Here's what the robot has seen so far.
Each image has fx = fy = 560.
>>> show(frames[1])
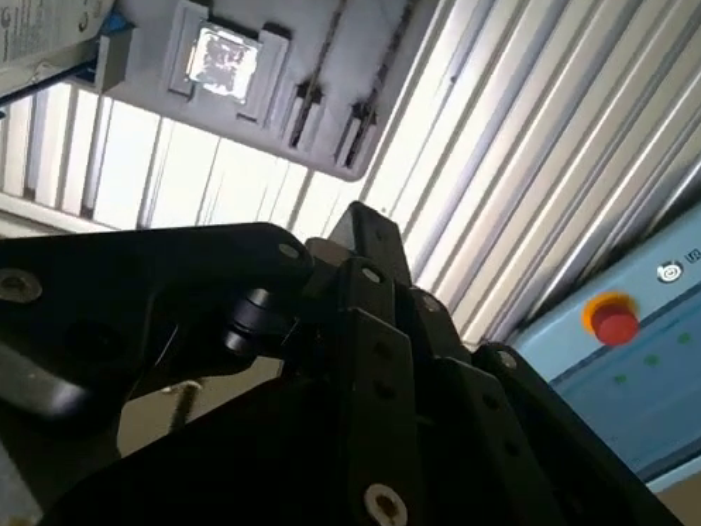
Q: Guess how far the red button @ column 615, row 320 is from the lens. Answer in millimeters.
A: 378mm
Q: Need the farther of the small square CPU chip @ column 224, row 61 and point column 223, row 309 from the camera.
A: the small square CPU chip @ column 224, row 61
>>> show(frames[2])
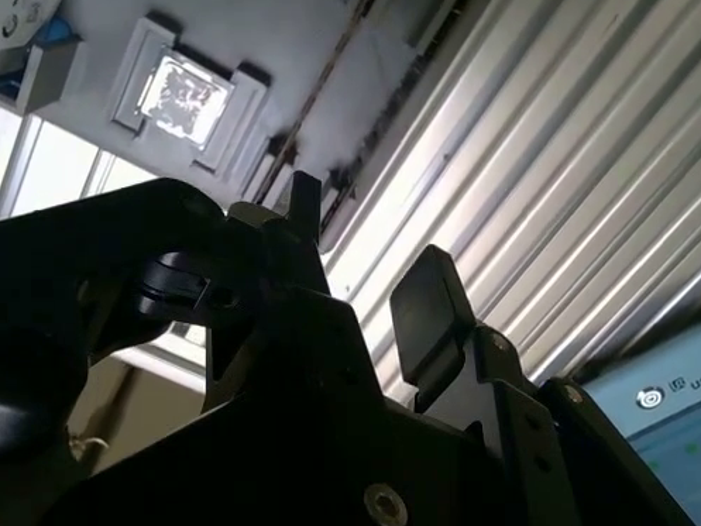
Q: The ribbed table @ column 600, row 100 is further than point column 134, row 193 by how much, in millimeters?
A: 190mm
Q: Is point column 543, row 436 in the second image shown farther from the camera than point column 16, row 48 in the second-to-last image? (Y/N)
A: N
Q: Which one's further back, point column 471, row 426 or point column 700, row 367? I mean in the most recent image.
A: point column 700, row 367
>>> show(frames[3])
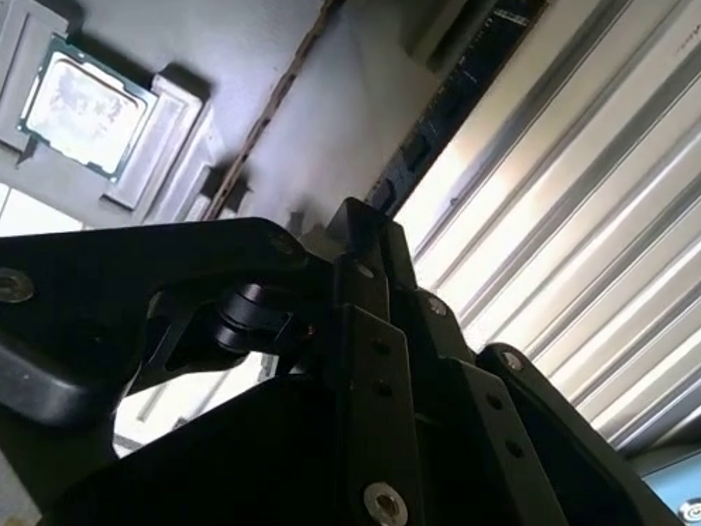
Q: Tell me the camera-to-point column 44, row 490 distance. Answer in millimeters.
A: 61mm
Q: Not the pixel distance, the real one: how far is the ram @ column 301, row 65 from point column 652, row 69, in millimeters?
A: 128mm
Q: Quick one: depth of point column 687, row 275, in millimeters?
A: 247mm
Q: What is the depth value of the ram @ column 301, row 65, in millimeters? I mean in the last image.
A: 191mm
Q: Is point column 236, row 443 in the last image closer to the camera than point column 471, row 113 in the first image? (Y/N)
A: Y
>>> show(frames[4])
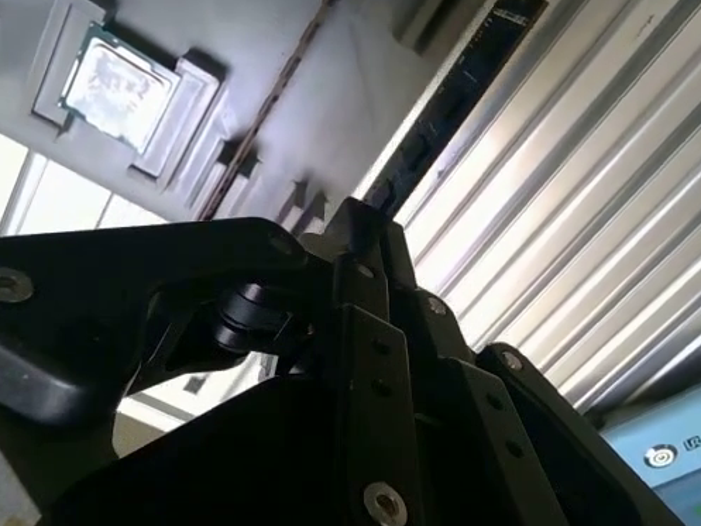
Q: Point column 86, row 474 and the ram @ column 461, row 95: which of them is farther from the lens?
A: the ram @ column 461, row 95
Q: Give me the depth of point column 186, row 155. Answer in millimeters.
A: 236mm
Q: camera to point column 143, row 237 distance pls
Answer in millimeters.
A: 92mm
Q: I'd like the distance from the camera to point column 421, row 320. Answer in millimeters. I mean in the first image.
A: 116mm
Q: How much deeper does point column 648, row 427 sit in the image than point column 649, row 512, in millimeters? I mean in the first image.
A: 379mm
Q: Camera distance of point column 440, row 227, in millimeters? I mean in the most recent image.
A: 270mm
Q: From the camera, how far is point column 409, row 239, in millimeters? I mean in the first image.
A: 404mm
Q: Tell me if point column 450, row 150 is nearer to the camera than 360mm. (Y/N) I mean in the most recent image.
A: Y
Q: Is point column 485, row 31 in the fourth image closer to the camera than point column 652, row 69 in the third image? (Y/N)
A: Y
